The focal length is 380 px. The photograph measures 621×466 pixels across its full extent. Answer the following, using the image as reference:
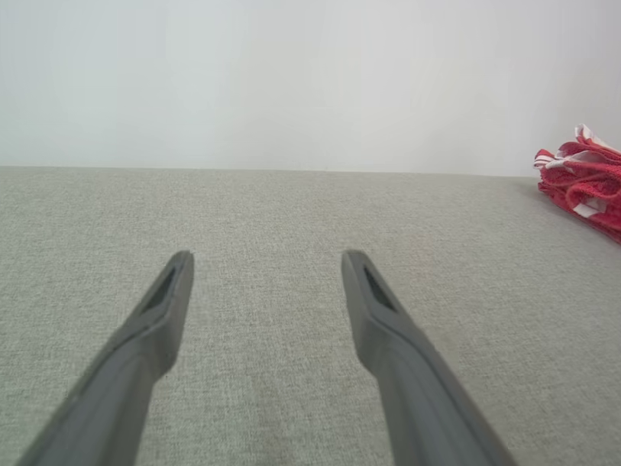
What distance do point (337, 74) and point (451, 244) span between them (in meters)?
0.323

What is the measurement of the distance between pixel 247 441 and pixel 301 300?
0.273 ft

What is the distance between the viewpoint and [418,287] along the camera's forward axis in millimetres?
243

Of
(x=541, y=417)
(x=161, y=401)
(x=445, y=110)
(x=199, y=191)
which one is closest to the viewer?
(x=161, y=401)

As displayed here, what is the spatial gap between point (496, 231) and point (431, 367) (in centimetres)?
29.4

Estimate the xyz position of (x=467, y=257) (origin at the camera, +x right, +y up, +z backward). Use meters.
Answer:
(0.112, -0.018, -0.284)

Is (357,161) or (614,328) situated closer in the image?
(614,328)

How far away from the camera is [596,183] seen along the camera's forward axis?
376 millimetres

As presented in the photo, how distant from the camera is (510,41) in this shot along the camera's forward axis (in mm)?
569

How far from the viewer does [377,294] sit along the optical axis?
0.301 feet

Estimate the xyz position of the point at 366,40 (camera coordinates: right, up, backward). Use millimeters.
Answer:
(74, 258, -505)

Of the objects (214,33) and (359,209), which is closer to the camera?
(359,209)

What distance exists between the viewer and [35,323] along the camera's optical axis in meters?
0.167

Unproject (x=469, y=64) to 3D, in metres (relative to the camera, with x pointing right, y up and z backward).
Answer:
(0.231, 0.247, -0.569)

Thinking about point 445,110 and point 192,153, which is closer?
point 192,153

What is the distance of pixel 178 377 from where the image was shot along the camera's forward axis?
0.527 ft

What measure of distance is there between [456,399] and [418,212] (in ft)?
0.940

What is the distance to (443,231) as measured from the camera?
0.314 meters

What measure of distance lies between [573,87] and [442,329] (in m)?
0.624

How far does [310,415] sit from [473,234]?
0.218m

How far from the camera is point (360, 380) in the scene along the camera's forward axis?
180mm

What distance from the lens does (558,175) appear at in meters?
0.416

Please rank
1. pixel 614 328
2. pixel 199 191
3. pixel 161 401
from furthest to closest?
pixel 199 191 > pixel 614 328 > pixel 161 401
